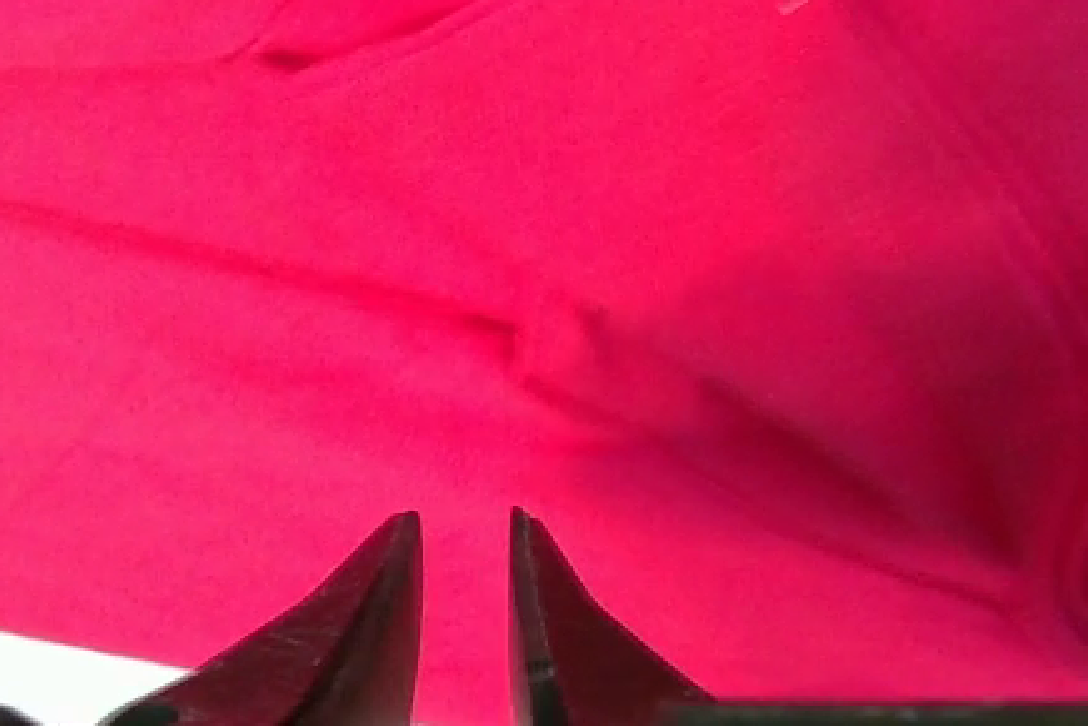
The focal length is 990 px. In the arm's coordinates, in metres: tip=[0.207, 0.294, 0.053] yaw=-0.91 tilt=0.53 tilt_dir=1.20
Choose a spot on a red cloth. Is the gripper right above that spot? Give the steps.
Red cloth: pixel (769, 206)
Spot straight below the gripper: (528, 443)
Gap right in the picture ≈ 0.039 m
Gap up in the picture ≈ 0.046 m
Picture right, in the arm's axes = (cos(yaw), sin(yaw)) = (cos(-0.91), sin(-0.91)) = (0.614, -0.790)
Picture up, in the arm's axes = (-sin(yaw), cos(yaw)) = (0.790, 0.614)
Move = gap right × picture right + gap up × picture up = 0.039 × (0.614, -0.790) + 0.046 × (0.790, 0.614) = (0.060, -0.003) m
Target = tip + move = (0.207, 0.294) + (0.060, -0.003) = (0.267, 0.291) m
Distance to move = √(0.060² + (-0.003)²) = 0.060 m
Lined up (within 0.02 m)? 0.060 ≥ 0.02, so no
